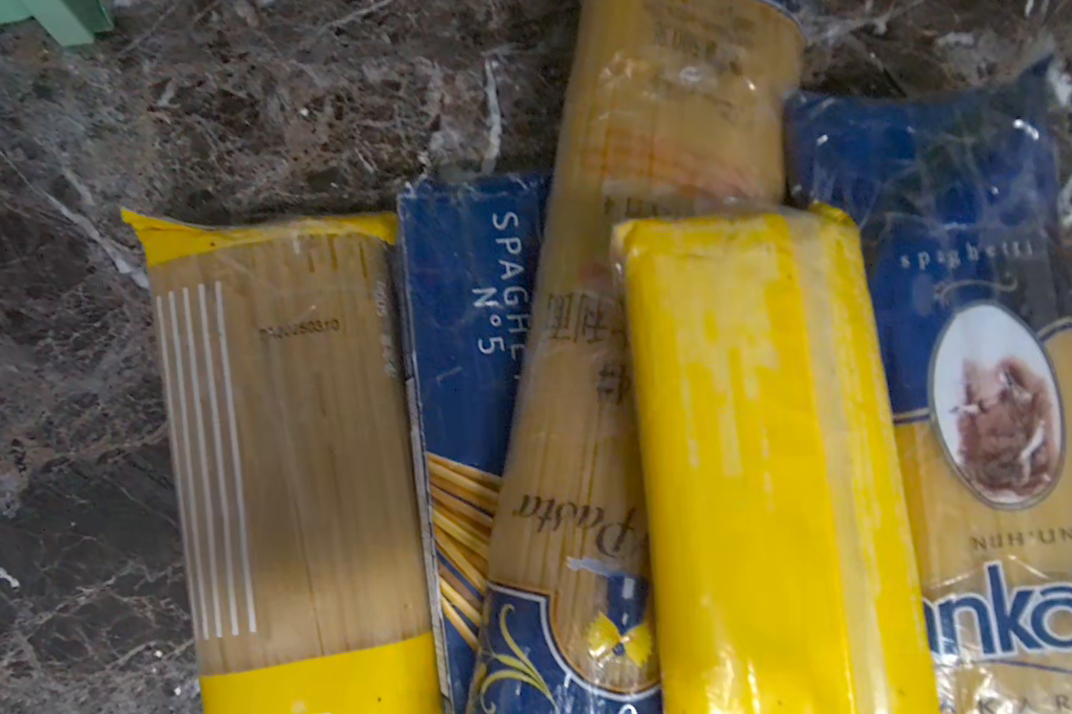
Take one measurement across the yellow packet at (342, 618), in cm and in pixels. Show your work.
Real size: about 7.4 cm
Opposite edges: (194, 635), (427, 609)
Size in the image = sqrt((427 - 194)^2 + (635 - 609)^2) = 234 px
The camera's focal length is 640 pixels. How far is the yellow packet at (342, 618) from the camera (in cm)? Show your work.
Depth = focal length * real size / size in the image = 640 * 7.4 / 234 = 20.2 cm
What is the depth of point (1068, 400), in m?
0.19
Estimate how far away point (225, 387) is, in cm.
21.0
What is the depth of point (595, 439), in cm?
18.3
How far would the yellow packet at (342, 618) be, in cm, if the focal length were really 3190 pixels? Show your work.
Depth = focal length * real size / size in the image = 3190 * 7.4 / 234 = 100.9 cm
